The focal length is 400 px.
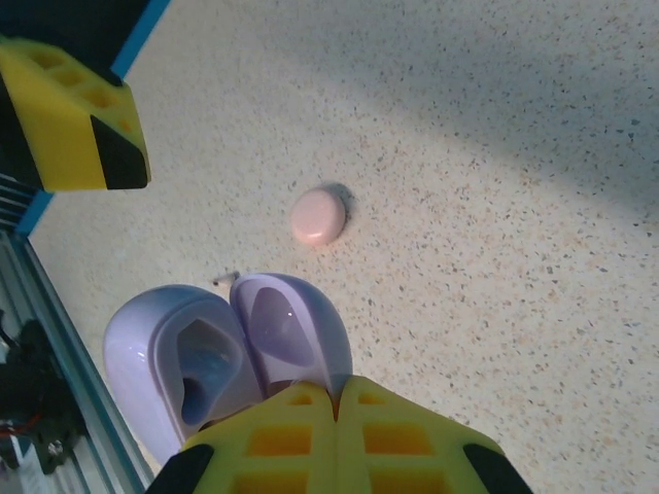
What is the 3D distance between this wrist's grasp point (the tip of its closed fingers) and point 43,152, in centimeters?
14.4

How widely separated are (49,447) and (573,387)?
1.688ft

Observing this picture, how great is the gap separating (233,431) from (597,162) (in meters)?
0.28

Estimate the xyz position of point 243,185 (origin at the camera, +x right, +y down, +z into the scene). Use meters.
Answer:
(-0.088, -0.066, 0.406)

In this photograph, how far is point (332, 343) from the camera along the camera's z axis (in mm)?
82

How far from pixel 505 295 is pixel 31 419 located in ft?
1.71

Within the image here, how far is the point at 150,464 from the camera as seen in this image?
1.233ft

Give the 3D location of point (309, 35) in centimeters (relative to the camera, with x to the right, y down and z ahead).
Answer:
(-2.2, -22.3, 41.3)

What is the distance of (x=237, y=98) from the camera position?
0.45 m

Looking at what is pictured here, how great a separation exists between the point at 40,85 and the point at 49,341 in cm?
47.6

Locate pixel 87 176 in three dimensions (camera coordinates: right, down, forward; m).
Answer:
(-0.092, -0.028, 0.151)

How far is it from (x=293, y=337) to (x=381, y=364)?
222 millimetres

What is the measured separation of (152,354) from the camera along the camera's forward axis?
6.9cm

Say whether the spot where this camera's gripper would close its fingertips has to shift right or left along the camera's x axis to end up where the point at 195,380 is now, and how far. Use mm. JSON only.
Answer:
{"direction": "left", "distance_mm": 28}

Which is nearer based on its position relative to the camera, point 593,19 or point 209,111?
point 593,19

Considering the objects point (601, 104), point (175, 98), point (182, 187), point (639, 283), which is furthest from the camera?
point (175, 98)

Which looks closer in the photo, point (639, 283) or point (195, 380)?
point (195, 380)

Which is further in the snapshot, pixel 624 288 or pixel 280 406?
pixel 624 288

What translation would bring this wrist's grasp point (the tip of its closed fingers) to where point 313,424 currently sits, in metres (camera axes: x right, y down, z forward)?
(-0.004, -0.005, -0.023)

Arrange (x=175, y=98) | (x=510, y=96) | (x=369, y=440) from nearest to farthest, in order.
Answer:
(x=369, y=440)
(x=510, y=96)
(x=175, y=98)

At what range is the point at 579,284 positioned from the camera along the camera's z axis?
0.24m

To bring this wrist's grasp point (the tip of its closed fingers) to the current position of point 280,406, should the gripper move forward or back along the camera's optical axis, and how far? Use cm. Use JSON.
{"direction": "back", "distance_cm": 1.7}

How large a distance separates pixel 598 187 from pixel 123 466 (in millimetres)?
473

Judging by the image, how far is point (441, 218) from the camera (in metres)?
0.30

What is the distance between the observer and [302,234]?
1.086 feet

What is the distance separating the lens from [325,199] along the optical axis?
0.33 meters

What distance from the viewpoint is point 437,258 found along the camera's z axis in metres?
0.29
